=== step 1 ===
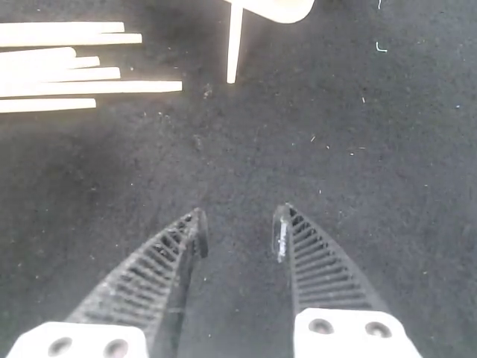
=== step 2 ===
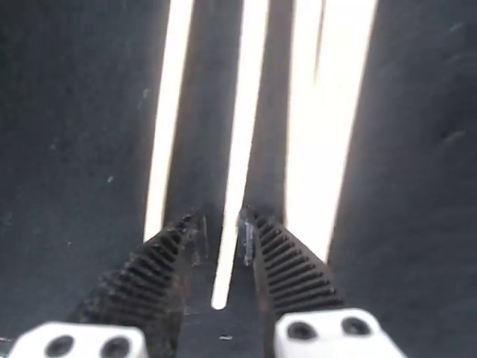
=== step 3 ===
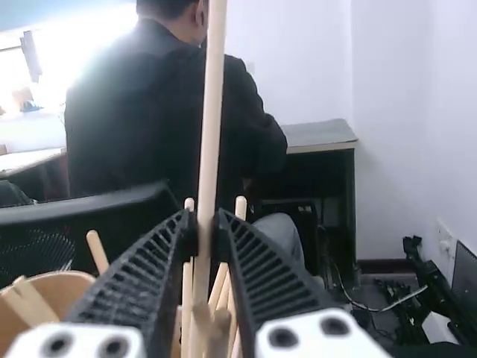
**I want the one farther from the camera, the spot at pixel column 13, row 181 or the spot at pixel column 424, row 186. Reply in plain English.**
The spot at pixel column 13, row 181, I'd say.

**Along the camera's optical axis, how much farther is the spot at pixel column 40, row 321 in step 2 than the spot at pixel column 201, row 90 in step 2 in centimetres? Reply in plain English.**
Close to 5.6 centimeters.

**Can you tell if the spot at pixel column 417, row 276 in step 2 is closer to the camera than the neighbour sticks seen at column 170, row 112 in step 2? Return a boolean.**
False

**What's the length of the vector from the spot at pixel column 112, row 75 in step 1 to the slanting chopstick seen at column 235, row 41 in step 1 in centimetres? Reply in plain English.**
I get 4.1 centimeters.

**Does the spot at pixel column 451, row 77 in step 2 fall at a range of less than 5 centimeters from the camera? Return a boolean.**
False

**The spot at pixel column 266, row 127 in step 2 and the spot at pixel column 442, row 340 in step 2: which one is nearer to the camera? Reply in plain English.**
I'd say the spot at pixel column 266, row 127 in step 2.

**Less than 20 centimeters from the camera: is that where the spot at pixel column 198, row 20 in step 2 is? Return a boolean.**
True

